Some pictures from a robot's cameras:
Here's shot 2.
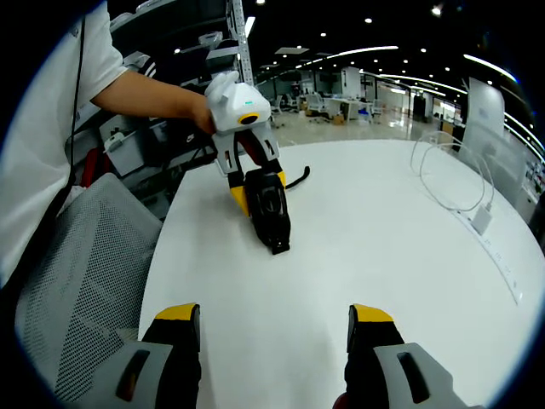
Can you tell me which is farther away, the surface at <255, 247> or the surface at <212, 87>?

the surface at <255, 247>

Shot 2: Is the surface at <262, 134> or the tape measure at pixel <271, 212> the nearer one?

the tape measure at pixel <271, 212>

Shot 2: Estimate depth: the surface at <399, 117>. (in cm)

362.6 cm

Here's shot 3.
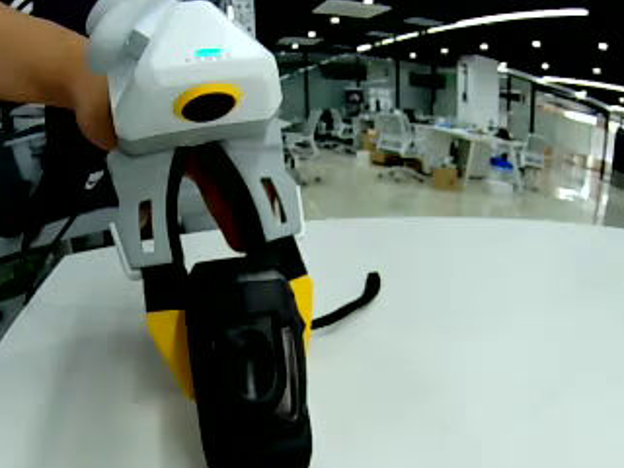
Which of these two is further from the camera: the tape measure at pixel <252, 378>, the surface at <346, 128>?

the surface at <346, 128>

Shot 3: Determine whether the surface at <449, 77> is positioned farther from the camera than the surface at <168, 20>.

yes

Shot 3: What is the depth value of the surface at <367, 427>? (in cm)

19.0 cm

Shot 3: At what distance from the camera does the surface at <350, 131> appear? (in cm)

540.0 cm

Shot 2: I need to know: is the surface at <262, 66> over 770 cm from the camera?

no

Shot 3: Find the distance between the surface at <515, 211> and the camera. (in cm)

326.0 cm

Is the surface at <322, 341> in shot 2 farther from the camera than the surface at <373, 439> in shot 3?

no

